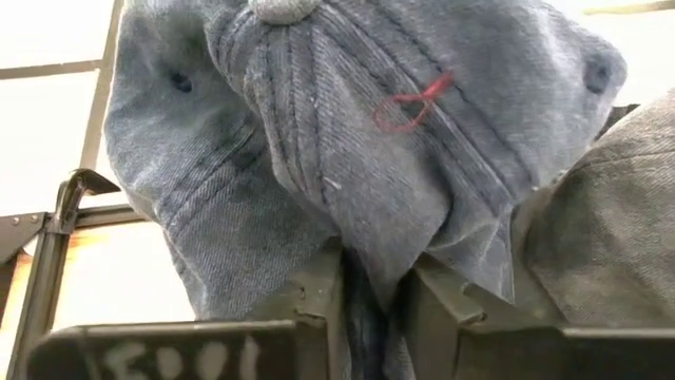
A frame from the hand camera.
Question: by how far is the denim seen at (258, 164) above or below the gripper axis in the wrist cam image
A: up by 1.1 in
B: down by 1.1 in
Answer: A: up by 1.1 in

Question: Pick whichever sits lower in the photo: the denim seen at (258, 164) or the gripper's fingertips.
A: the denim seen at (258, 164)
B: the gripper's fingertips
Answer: B: the gripper's fingertips

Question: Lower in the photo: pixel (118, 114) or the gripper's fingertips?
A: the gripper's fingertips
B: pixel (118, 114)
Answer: A: the gripper's fingertips

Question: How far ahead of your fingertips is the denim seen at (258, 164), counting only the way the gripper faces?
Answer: 0.2 in.

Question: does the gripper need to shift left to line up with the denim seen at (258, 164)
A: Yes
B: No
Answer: A: Yes

